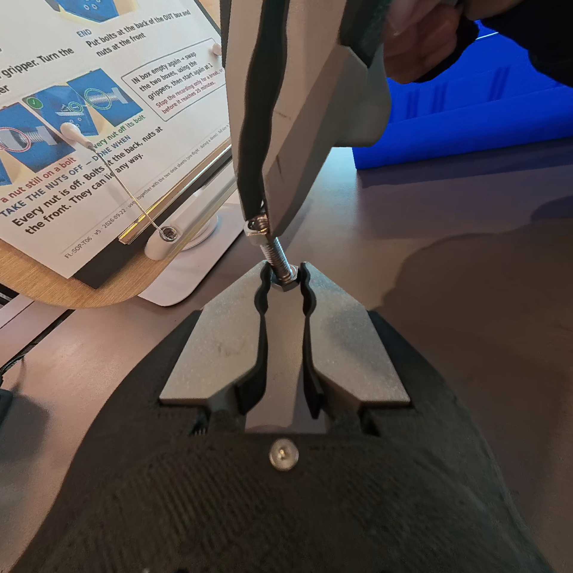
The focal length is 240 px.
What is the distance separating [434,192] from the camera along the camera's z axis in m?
0.25

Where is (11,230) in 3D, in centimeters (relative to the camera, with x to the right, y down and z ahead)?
(-15.9, -3.2, 13.9)

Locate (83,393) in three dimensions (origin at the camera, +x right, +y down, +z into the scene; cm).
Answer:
(-19.2, 10.1, 22.7)

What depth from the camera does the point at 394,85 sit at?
0.771ft

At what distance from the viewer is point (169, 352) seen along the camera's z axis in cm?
7.7

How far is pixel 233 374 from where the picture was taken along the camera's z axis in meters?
0.07

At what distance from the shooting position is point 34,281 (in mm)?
142

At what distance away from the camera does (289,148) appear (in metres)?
0.09

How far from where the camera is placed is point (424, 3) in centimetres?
9.2

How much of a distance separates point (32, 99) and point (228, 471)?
0.796 feet

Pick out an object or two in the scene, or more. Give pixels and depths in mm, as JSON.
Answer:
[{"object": "nut", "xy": [255, 228], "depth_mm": 113}, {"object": "grey table", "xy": [434, 279], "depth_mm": 191}, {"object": "bolt", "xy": [277, 259], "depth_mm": 126}, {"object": "printed instruction sheet", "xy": [93, 124], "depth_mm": 172}, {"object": "blue box", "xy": [465, 124], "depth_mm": 249}, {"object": "wooden board", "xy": [62, 286], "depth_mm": 149}]

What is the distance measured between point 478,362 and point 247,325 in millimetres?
148

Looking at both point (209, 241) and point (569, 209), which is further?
point (209, 241)

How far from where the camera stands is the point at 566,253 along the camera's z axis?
0.564ft

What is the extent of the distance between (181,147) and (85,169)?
7.4 cm

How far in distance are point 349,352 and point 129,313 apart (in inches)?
11.33

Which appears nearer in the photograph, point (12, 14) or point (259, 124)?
point (259, 124)

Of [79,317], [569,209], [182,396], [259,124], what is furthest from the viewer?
[79,317]
